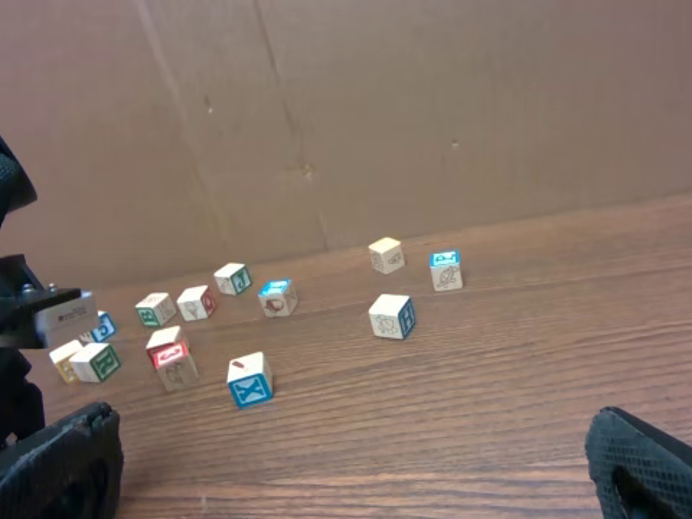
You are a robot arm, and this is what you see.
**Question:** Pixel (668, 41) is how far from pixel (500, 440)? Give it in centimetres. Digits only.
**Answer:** 46.4

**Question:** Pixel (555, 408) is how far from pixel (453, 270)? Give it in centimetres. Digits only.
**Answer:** 18.9

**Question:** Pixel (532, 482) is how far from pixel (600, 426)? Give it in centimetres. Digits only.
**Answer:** 21.7

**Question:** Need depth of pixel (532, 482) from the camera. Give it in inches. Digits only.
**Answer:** 10.7

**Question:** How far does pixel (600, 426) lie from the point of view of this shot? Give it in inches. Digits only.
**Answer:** 3.5

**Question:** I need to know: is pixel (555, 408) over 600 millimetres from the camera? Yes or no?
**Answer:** no

